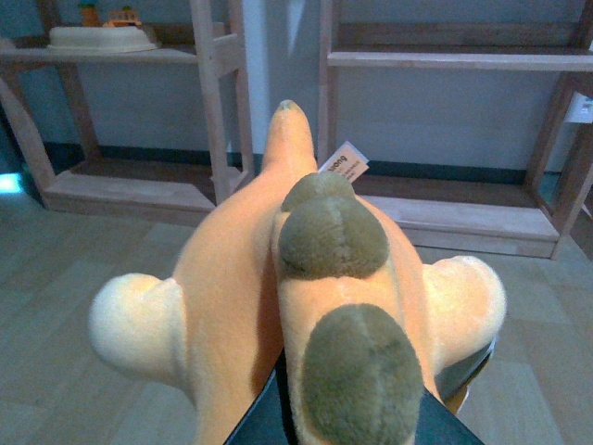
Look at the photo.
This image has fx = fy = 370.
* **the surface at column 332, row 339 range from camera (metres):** 0.062
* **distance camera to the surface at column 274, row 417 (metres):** 0.064
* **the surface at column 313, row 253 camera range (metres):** 0.070
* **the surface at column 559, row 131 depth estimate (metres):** 1.078
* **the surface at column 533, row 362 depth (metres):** 0.708
